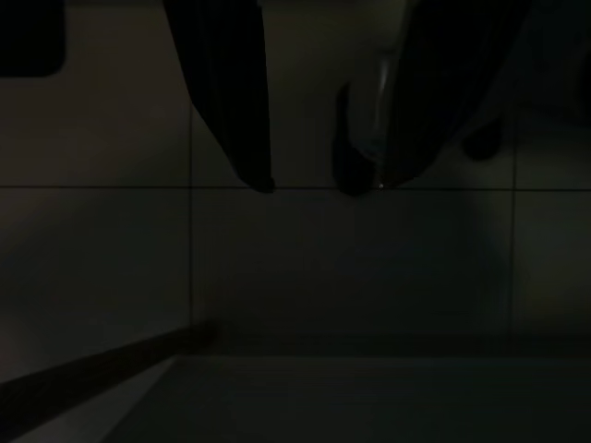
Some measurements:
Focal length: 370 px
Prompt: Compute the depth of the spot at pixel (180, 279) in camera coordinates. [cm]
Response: 67.9

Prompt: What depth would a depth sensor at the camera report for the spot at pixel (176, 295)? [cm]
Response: 68.1

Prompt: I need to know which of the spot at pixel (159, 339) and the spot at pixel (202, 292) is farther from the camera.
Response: spot at pixel (202, 292)

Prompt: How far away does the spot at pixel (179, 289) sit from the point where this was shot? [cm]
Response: 68.0

